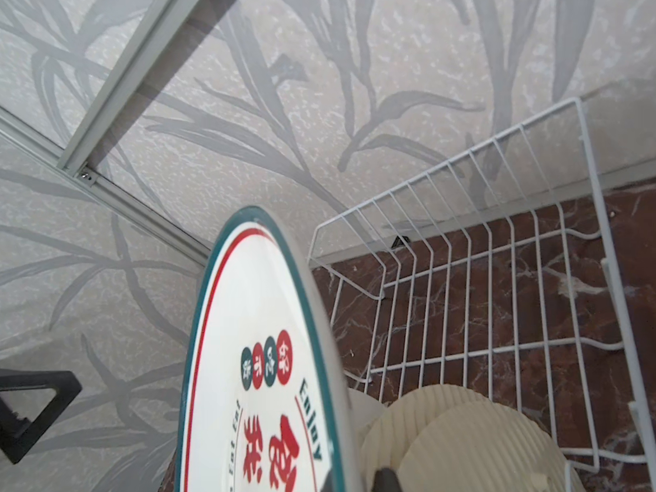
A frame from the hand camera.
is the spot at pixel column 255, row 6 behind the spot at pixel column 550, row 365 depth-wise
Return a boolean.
True
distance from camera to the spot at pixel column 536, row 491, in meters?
It's about 0.226 m away.
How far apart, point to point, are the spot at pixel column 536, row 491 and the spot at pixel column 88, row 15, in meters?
I'd say 0.629 m.
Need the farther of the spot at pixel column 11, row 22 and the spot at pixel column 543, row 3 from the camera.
It's the spot at pixel column 11, row 22.
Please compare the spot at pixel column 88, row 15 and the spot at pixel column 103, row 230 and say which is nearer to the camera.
The spot at pixel column 88, row 15 is closest.
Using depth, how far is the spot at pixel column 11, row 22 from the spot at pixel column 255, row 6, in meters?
It's about 0.361 m.
